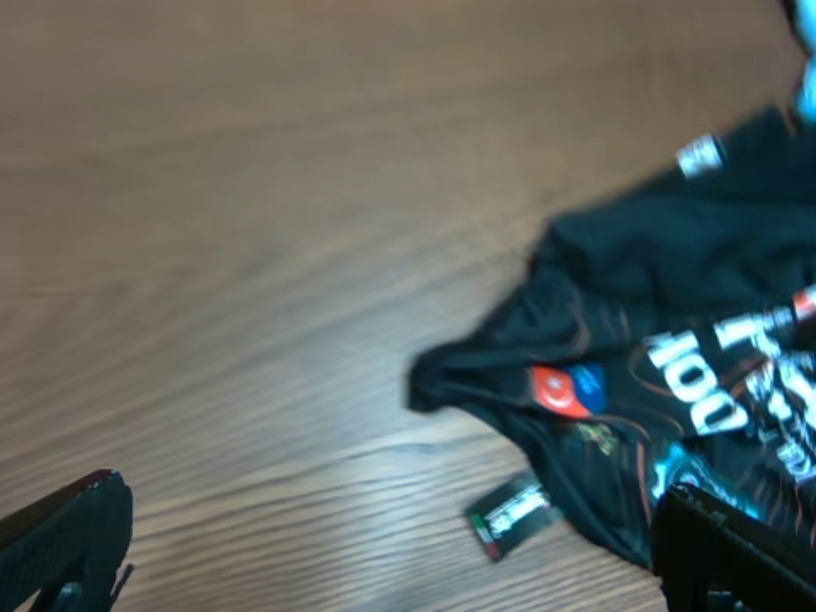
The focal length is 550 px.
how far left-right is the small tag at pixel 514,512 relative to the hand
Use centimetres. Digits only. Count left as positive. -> -6.1
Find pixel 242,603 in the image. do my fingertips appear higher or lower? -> Higher
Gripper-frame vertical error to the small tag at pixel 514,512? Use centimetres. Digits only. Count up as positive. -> -14.6
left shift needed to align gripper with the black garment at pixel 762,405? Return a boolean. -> False
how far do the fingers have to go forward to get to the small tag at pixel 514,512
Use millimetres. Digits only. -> 137
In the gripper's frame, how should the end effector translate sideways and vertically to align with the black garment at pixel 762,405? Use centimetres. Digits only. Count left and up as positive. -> -20.4, -11.1
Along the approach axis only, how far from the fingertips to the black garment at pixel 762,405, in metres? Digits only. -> 0.180
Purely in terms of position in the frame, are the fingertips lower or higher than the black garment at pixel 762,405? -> Lower
